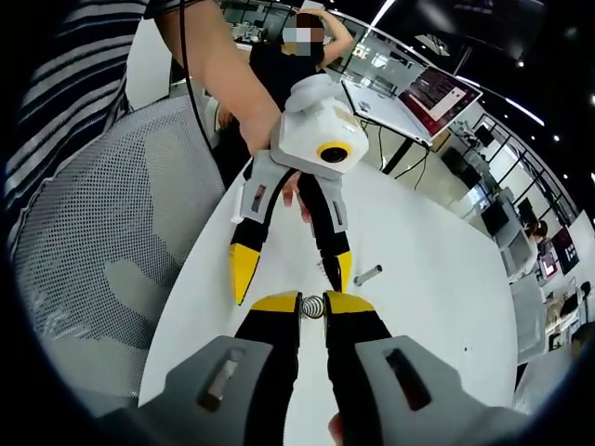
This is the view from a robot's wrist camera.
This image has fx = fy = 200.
- Is the spot at (x=465, y=169) more remote from the camera than the spot at (x=380, y=306)? Return JSON.
- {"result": true}
- Need depth of the spot at (x=342, y=164) from the camera. Measure in mm. Return JSON.
- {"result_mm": 166}
- Determine whether the spot at (x=169, y=77) is positioned farther from the camera than the spot at (x=429, y=203). Return JSON.
- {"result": true}
- Estimate the camera's range to the spot at (x=295, y=221). Measure in mm. Return JSON.
- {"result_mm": 335}
- How far is the spot at (x=178, y=276) from where the picture was taken (mm)? Return JSON.
- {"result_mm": 206}
- Please give distance of the spot at (x=380, y=306) from the spot at (x=169, y=77). Measure in mm. Return JSON.
- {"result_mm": 2770}
